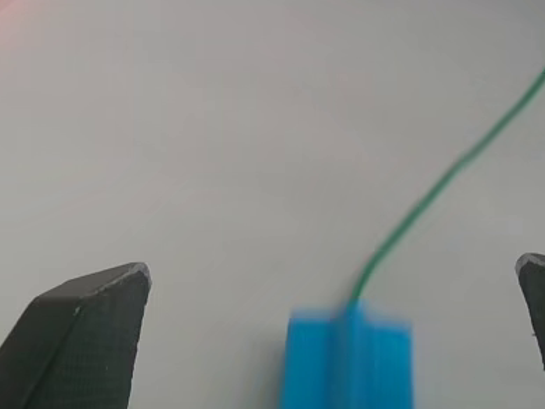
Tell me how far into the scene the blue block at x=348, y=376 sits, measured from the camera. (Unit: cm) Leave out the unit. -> 13.1
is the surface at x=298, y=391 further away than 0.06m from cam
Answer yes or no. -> yes
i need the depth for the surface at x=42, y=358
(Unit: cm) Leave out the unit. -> 6.5
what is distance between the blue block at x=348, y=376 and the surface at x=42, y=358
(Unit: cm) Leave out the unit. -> 8.3
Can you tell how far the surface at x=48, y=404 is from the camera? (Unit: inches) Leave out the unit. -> 2.5
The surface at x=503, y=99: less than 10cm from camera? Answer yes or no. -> no
